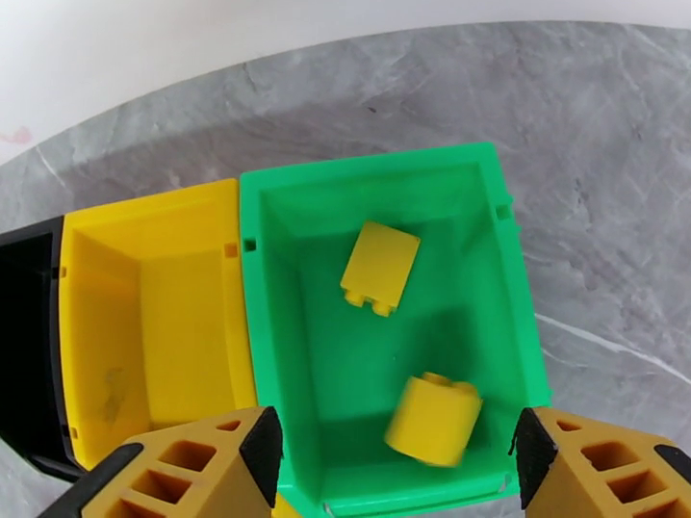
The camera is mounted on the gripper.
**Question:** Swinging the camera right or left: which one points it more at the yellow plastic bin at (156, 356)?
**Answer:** left

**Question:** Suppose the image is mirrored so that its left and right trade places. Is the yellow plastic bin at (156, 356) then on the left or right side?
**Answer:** right

